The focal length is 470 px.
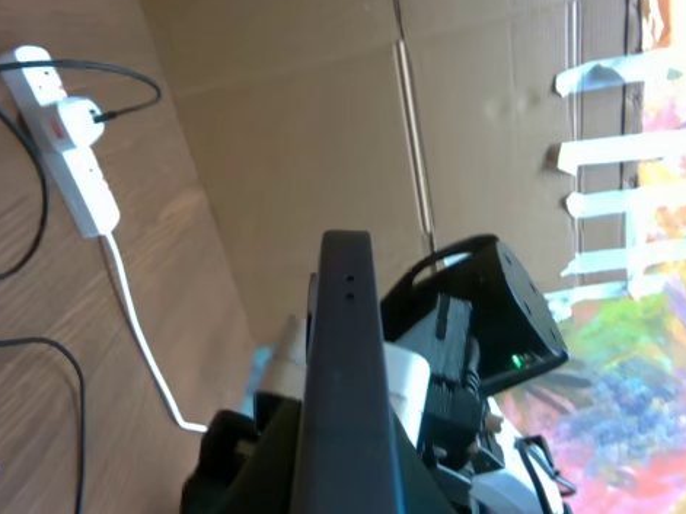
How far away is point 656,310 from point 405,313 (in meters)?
1.107

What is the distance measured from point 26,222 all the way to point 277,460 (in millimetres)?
491

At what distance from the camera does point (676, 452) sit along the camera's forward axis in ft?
4.203

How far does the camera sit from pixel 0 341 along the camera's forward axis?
38.9 cm

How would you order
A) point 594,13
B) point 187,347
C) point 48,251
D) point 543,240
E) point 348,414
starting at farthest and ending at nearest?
point 543,240
point 594,13
point 187,347
point 48,251
point 348,414

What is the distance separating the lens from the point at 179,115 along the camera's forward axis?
0.903 metres

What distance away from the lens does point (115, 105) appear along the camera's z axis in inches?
26.46

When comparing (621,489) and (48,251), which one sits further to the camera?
(621,489)

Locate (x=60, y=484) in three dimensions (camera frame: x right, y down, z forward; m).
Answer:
(-0.264, 0.212, 0.426)

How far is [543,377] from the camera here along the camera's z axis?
3.882ft

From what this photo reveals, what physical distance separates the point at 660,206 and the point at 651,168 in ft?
0.289

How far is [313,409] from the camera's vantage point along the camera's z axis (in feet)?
0.245

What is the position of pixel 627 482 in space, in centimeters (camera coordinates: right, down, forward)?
(77.9, 62.1, 133.0)

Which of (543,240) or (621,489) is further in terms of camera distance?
(621,489)

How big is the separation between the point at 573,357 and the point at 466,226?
44.7 cm

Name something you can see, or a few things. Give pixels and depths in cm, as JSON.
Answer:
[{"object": "cardboard wall", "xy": [290, 124], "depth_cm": 91.2}, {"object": "socket strip", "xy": [86, 190], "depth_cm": 51.9}]

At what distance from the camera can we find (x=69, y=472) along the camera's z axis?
439mm

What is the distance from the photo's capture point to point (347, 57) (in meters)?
0.862
